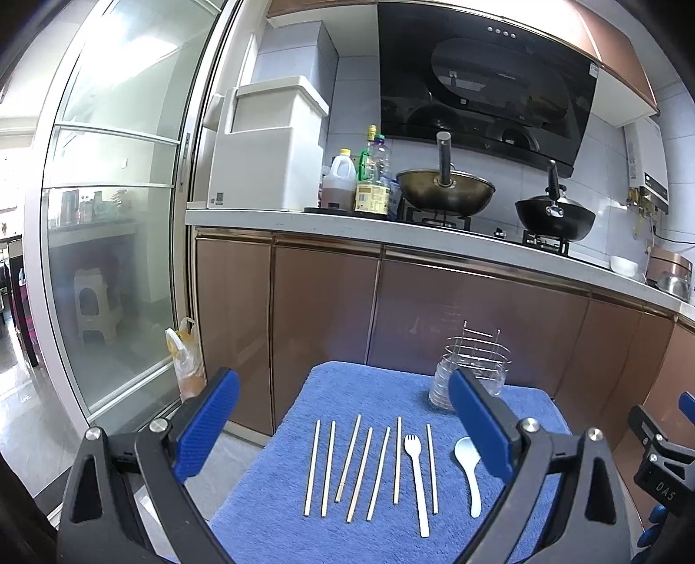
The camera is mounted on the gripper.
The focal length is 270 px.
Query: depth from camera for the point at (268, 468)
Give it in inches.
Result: 12.3 inches
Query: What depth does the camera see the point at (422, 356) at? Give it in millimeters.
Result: 598 millimeters
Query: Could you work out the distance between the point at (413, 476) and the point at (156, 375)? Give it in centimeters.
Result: 89.1 centimeters
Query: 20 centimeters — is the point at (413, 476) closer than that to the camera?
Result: no
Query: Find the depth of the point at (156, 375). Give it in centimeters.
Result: 75.1 centimeters
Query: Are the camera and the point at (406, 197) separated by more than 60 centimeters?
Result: yes
